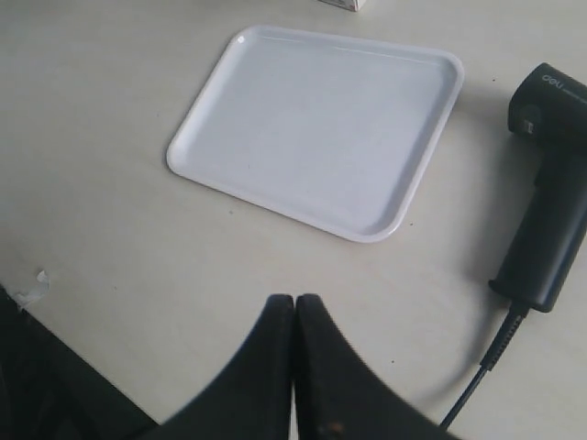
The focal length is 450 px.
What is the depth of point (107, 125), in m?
0.543
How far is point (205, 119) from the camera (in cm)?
49.2
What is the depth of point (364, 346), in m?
0.344
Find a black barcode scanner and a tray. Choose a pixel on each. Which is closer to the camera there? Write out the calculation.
Black barcode scanner: at (548, 103), depth ≈ 30.1 cm
Tray: at (315, 127), depth ≈ 43.8 cm
Compare the depths: 30.1 < 43.8
Answer: black barcode scanner
